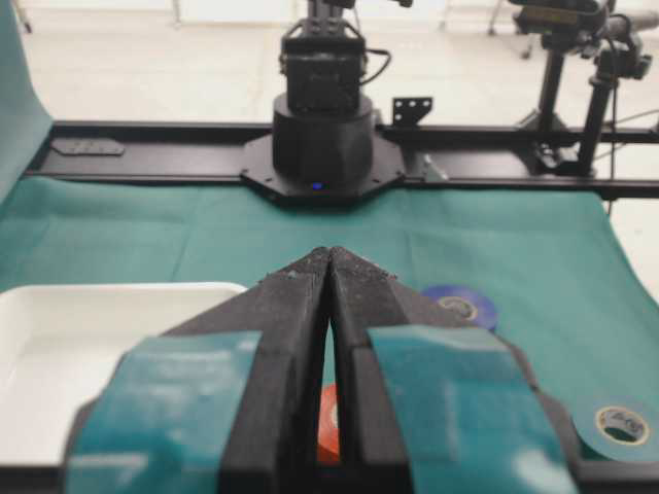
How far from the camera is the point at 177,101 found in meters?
3.340

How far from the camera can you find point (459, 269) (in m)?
0.693

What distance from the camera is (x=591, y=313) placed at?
4.45 inches

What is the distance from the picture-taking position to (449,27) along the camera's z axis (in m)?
4.471

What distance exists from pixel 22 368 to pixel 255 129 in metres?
0.872

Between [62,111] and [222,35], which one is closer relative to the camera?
[62,111]

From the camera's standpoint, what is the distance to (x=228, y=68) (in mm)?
3830

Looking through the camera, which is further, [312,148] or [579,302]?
[312,148]

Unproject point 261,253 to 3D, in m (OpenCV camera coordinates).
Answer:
(-0.065, 0.012, 0.715)

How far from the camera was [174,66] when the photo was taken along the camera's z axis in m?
3.852

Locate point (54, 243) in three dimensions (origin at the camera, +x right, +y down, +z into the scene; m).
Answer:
(-0.297, 0.001, 0.727)

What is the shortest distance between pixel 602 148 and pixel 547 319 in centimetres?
89.1

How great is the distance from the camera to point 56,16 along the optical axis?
190.56 inches

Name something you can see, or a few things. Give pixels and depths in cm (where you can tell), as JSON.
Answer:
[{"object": "white case", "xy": [62, 351], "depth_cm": 9.9}, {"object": "blue tape", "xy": [460, 303]}, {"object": "teal tape", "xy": [618, 424]}]

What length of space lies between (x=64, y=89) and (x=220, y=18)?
1437 mm

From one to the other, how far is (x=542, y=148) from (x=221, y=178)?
455 millimetres

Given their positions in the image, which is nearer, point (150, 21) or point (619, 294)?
point (619, 294)

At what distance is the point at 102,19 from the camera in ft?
15.776
